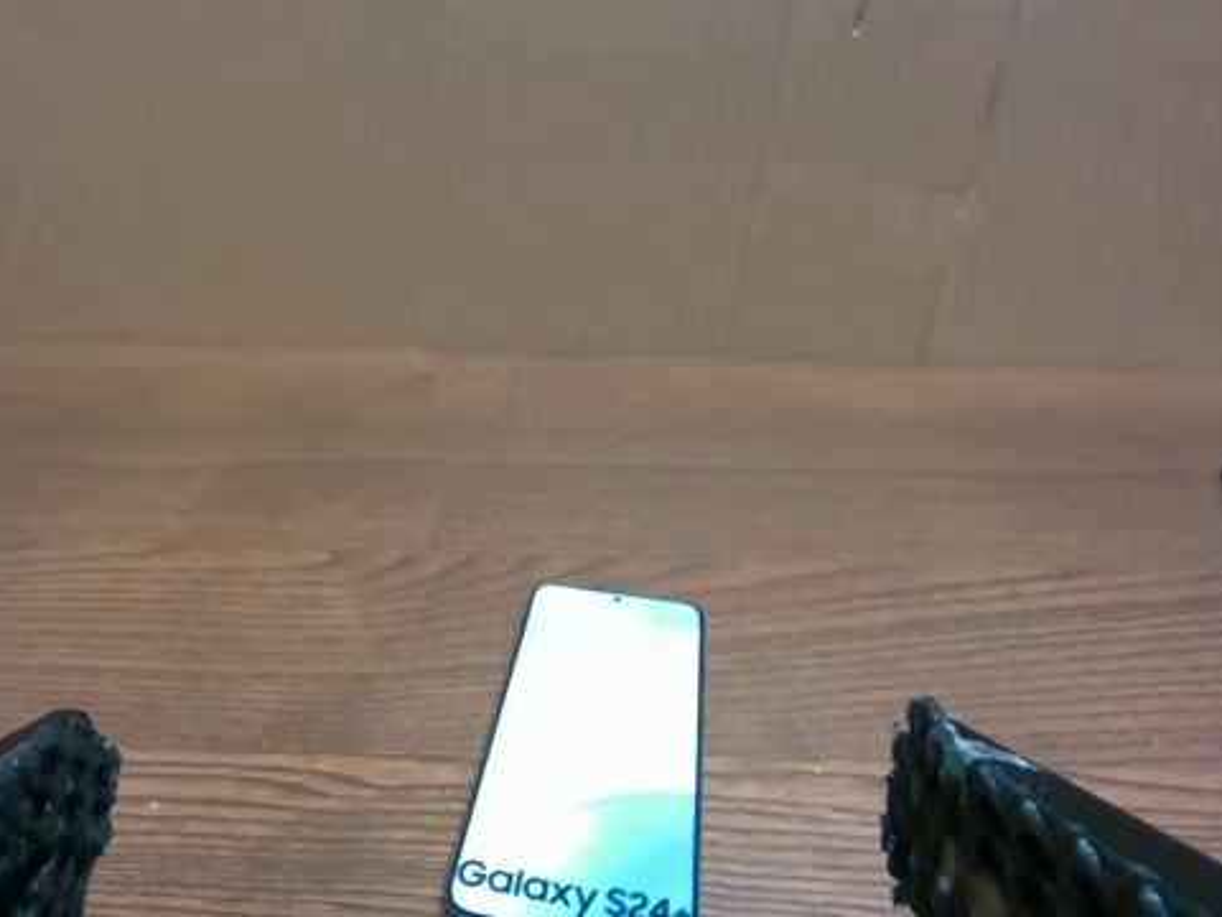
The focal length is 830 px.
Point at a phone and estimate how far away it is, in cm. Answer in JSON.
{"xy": [576, 849], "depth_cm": 25.8}
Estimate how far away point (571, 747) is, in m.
0.293
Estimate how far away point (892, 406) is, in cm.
55.6
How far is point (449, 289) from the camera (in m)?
0.601
